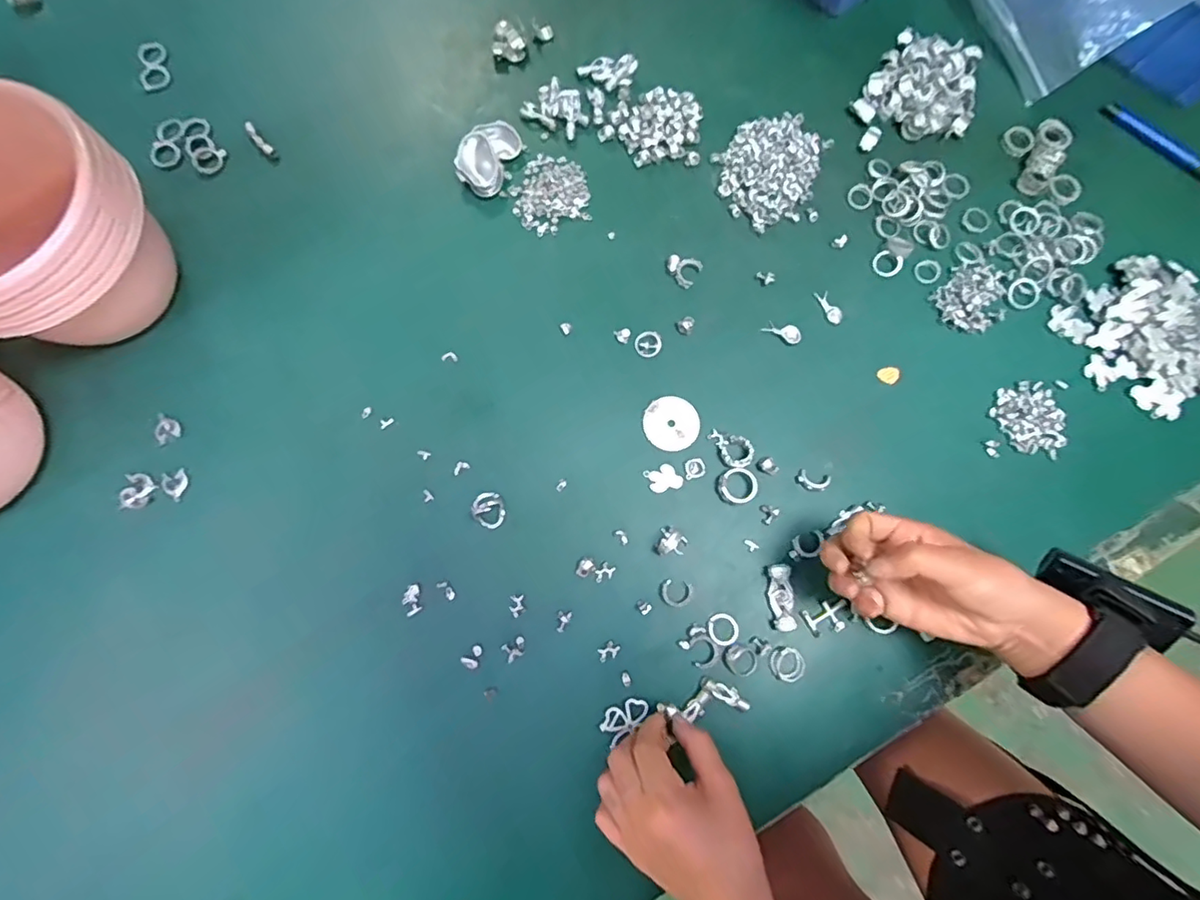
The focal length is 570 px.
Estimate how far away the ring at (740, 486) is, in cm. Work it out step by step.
Edge pixels: (716, 486), (758, 486)
True size ≈ 3.2 cm
Apparent size = 758 − 716 = 42 px
Distance = focal length × true size / apparent size = 570 × 3.2 / 42 = 43.4 cm
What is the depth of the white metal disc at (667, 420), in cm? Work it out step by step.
Edge pixels: (641, 424), (700, 424)
True size ≈ 4.6 cm
Apparent size = 700 − 641 = 59 px
Distance = focal length × true size / apparent size = 570 × 4.6 / 59 = 44.4 cm
